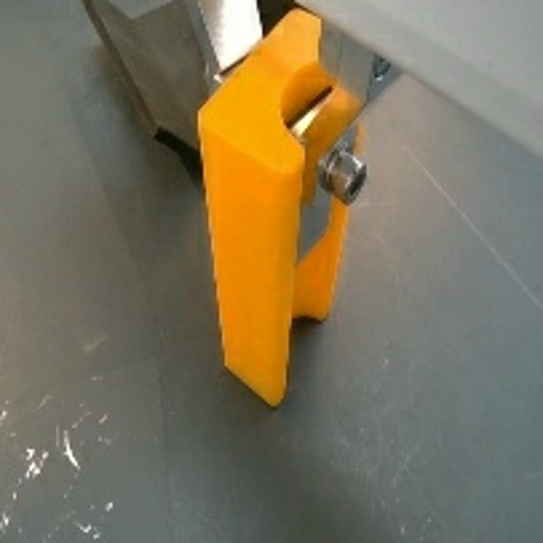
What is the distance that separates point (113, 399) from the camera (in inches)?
7.01

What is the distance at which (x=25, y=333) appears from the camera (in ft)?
0.63

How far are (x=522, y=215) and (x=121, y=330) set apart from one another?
0.687ft

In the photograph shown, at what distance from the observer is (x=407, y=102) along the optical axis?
26.2 centimetres

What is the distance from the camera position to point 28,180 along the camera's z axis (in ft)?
0.76

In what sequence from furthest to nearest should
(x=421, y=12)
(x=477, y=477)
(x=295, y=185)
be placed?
(x=477, y=477), (x=295, y=185), (x=421, y=12)

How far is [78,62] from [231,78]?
211 millimetres

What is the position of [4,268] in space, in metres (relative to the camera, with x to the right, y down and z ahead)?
(-0.136, -0.001, 0.206)

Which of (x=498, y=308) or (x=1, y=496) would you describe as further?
(x=498, y=308)

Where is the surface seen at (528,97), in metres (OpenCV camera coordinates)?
(0.039, -0.020, 0.065)

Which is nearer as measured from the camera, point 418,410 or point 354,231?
point 418,410

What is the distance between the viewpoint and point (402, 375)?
0.18m

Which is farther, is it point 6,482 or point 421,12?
point 6,482

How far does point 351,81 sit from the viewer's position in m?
0.11

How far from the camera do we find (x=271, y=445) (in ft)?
0.56

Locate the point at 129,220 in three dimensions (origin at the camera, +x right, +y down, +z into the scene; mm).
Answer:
(-76, -20, 220)

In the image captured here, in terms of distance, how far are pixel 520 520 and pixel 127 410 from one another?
16.1 cm

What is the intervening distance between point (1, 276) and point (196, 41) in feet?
0.53

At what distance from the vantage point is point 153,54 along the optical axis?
0.881ft

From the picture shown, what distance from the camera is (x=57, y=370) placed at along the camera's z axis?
0.601 feet

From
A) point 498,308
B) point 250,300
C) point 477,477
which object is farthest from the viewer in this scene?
point 498,308

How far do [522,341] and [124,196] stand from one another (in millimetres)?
206

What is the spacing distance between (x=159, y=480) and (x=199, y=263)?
0.08 meters
